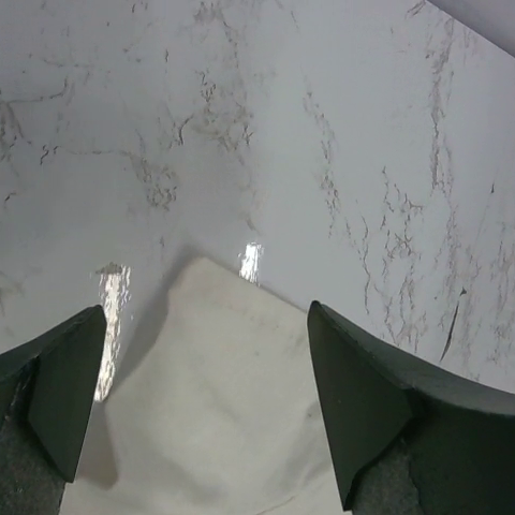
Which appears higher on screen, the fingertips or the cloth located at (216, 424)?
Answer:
The fingertips.
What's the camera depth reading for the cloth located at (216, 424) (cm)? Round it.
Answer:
24 cm.
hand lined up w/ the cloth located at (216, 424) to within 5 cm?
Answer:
No.
